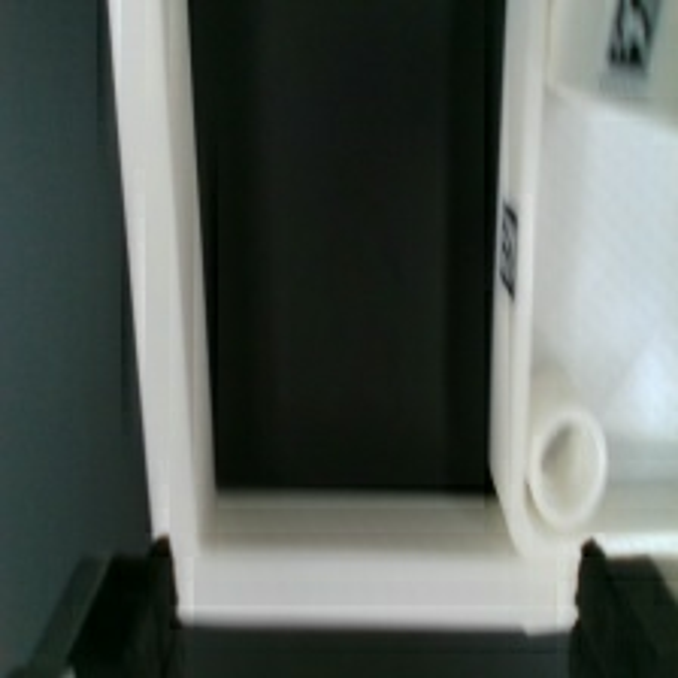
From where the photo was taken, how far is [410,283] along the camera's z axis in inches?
9.01

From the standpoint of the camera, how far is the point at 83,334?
0.781ft

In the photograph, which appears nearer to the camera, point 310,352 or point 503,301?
point 503,301

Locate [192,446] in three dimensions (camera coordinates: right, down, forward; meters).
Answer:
(-0.068, 0.029, 0.215)

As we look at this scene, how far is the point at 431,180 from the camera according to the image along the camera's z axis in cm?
22.0

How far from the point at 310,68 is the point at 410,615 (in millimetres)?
149

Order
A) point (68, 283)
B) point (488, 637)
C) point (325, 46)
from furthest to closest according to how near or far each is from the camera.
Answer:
1. point (488, 637)
2. point (68, 283)
3. point (325, 46)

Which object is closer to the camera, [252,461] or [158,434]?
[158,434]

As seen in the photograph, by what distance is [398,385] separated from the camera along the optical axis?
0.238 m

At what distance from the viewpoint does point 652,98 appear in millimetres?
128

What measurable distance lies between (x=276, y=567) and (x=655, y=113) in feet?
0.578

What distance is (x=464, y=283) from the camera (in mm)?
228

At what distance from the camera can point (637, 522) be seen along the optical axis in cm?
22.2

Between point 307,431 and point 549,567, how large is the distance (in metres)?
0.120

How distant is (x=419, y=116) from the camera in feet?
0.706

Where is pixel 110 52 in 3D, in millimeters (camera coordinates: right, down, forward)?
(-104, -71, 215)

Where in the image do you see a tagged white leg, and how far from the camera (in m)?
(510, 349), 0.208 m

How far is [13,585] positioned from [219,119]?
0.190m
